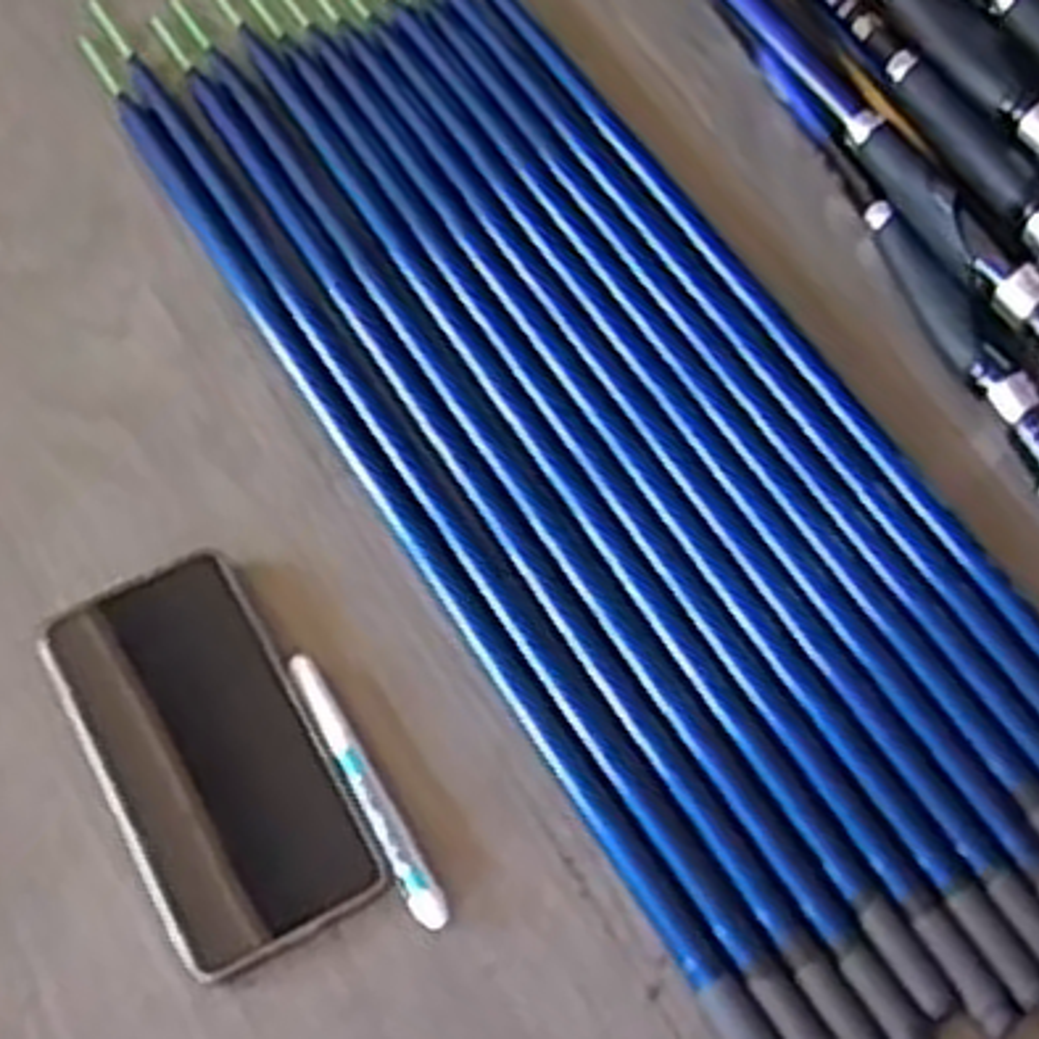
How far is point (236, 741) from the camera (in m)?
0.627
